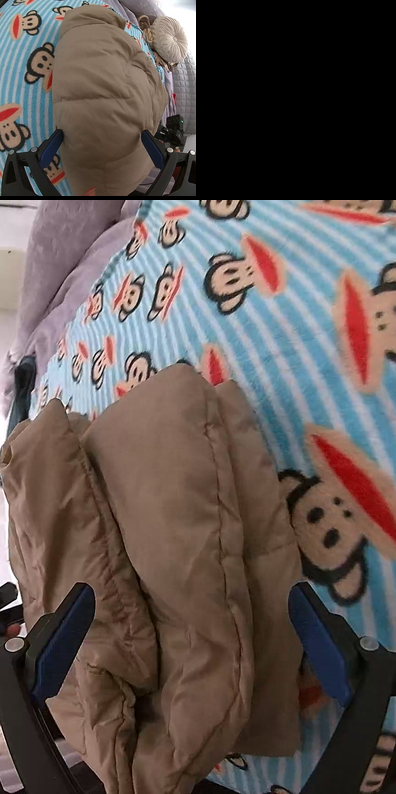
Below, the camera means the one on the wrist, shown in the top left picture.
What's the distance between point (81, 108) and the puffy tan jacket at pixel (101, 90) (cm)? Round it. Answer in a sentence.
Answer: Point (81, 108) and the puffy tan jacket at pixel (101, 90) sit about 3 cm from each other.
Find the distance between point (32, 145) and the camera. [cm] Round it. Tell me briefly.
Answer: Along the camera's viewing axis, point (32, 145) is 11 cm out.
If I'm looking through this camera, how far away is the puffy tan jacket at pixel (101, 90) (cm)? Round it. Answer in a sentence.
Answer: The z-distance from the camera to the puffy tan jacket at pixel (101, 90) is 9 cm.
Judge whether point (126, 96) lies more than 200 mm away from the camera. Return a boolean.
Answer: False
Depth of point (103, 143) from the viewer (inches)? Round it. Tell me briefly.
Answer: Looking through the camera, point (103, 143) is about 4 in away.
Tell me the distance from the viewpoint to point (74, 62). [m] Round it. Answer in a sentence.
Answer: The estimated depth of point (74, 62) from the camera is 0.10 m.
